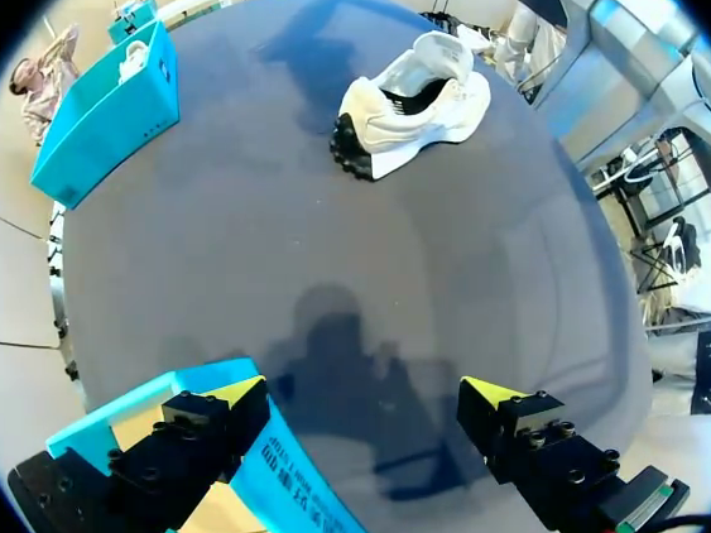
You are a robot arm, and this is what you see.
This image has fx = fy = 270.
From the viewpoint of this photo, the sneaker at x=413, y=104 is 31 cm away.
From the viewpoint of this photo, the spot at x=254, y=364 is 26 cm away.
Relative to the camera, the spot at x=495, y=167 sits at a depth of 34 cm.
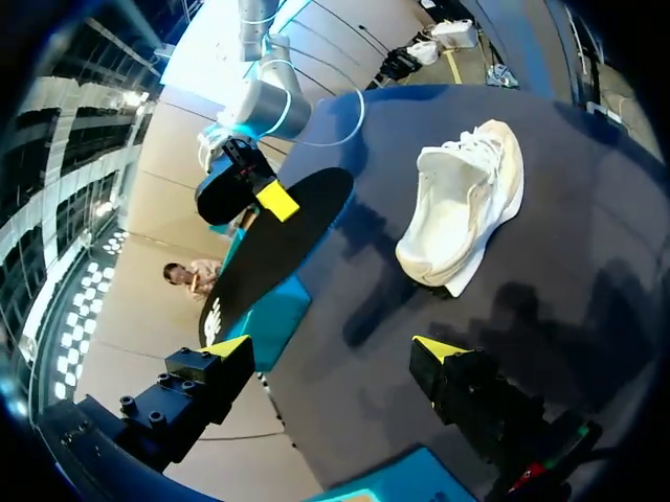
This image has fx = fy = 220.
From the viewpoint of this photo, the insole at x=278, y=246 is 19 cm away.
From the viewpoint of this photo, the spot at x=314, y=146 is 77 cm away.
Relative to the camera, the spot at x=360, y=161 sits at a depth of 53 cm.
